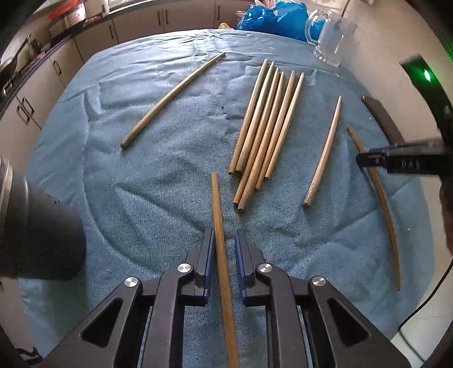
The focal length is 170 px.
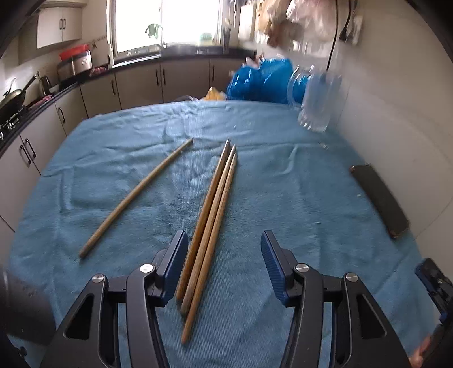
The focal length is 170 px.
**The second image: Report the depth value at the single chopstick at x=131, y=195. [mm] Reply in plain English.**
Relative to the camera, the single chopstick at x=131, y=195 sits at a depth of 189 mm.

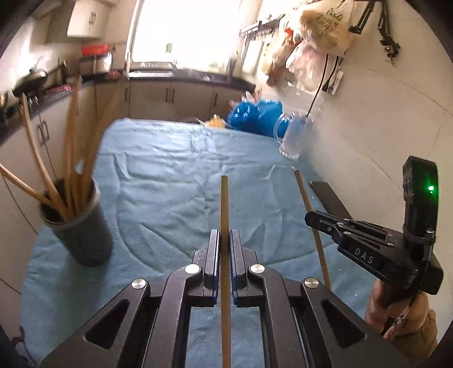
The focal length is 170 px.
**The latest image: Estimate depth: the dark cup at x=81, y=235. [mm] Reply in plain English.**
The dark cup at x=81, y=235 has a depth from the camera of 131 mm.

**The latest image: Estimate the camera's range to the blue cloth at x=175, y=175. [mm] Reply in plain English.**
The camera depth at the blue cloth at x=175, y=175 is 353 mm.

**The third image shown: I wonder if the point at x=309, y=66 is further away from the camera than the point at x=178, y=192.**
yes

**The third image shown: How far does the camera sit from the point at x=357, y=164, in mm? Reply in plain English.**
The point at x=357, y=164 sits 469 mm from the camera.

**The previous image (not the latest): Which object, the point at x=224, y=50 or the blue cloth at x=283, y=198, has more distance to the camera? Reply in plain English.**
Between the point at x=224, y=50 and the blue cloth at x=283, y=198, the object deeper in the scene is the point at x=224, y=50.

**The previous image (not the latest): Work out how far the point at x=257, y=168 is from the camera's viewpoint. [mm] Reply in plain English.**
The distance between the lens and the point at x=257, y=168 is 243 mm.

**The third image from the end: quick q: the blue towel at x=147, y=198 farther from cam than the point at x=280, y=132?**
no

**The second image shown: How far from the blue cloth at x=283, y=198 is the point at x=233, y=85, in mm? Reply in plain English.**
The vector from the point at x=233, y=85 to the blue cloth at x=283, y=198 has a length of 587 mm.

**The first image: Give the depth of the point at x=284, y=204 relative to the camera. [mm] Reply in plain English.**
Measured from the camera, the point at x=284, y=204 is 142 mm away.

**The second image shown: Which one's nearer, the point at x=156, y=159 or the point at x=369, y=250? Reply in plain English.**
Between the point at x=156, y=159 and the point at x=369, y=250, the lens is nearest to the point at x=369, y=250.

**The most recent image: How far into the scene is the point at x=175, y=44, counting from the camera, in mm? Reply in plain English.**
The point at x=175, y=44 sits 1193 mm from the camera.

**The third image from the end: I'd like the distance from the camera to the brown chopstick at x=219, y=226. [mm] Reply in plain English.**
From where the picture was taken, the brown chopstick at x=219, y=226 is about 127 mm away.

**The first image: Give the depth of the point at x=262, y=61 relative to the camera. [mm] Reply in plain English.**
The range from the camera to the point at x=262, y=61 is 238 mm.

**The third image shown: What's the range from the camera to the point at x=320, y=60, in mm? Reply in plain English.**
The point at x=320, y=60 lies at roughly 528 mm from the camera.

